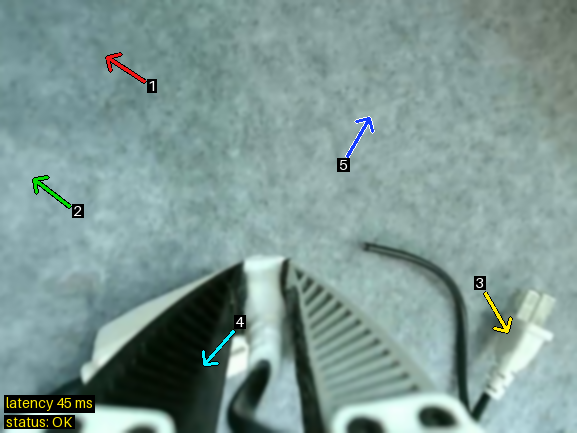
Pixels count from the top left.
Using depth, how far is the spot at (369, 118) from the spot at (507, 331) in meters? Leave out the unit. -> 0.130
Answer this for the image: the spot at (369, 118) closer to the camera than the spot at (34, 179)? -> nope
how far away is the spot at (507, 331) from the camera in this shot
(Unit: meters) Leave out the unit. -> 0.227
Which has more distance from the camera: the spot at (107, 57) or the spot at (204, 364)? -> spot at (107, 57)
